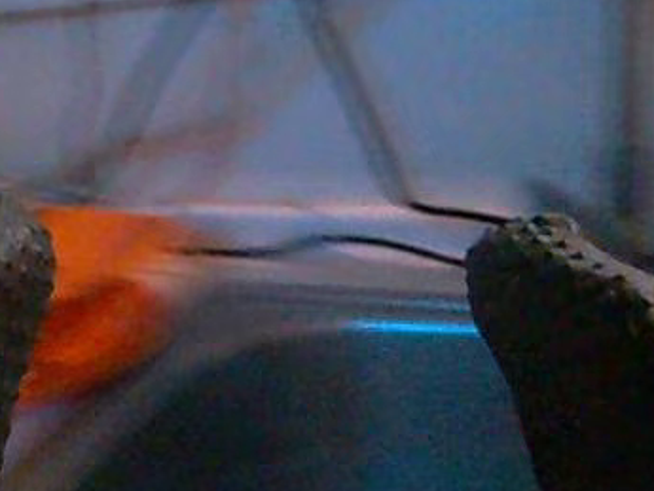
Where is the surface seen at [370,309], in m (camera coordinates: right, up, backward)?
(0.025, -0.040, -0.487)

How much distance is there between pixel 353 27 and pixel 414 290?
175 millimetres

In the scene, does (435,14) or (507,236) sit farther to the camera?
(435,14)

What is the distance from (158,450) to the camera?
39.2cm

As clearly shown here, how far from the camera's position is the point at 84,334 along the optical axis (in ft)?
1.38

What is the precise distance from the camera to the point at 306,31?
1.652 feet

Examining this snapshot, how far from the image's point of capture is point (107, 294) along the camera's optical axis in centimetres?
40.3

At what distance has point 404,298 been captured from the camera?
0.49 m

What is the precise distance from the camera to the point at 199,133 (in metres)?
0.56

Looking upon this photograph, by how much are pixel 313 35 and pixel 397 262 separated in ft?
0.54

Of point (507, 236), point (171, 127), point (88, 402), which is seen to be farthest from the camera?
point (171, 127)

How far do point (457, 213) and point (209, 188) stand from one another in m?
0.19

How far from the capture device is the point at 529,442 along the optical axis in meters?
0.09

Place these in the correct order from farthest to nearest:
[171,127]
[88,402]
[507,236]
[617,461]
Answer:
[171,127], [88,402], [507,236], [617,461]

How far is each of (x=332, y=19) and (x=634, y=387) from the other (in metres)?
0.45

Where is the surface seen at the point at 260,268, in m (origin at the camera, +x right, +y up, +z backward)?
(-0.049, -0.016, -0.549)

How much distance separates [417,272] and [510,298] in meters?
0.43

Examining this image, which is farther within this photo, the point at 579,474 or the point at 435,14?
the point at 435,14

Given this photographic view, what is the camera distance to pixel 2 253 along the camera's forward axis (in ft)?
0.26

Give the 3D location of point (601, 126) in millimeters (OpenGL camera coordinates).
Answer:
(163, 73, -480)

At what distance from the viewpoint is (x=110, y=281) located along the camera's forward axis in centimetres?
39.4

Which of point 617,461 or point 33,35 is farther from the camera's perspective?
point 33,35

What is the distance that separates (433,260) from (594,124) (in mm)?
133
